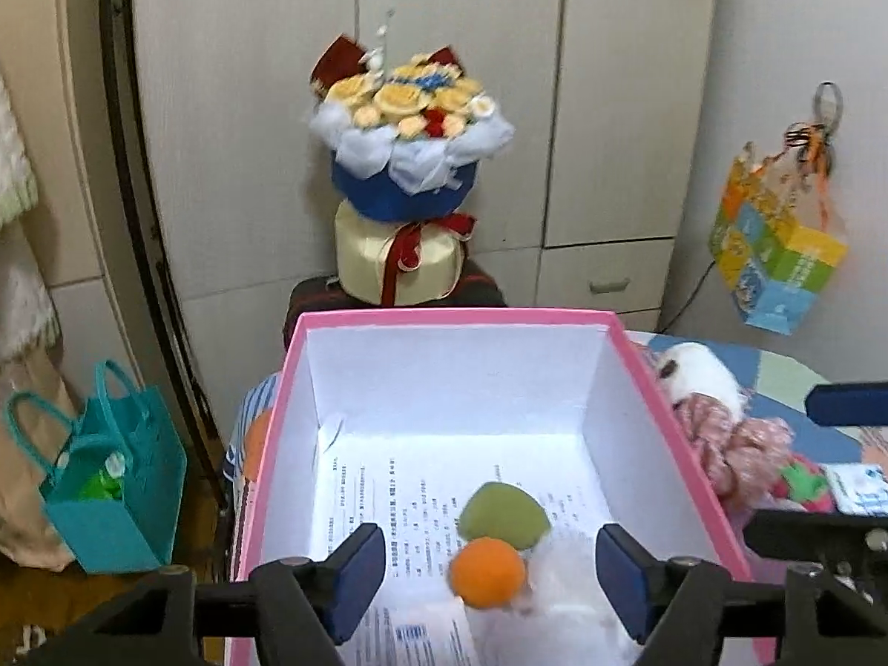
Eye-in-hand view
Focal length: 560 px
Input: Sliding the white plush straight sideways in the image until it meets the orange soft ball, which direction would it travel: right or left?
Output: left
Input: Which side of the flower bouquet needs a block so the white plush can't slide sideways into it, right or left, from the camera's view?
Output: right
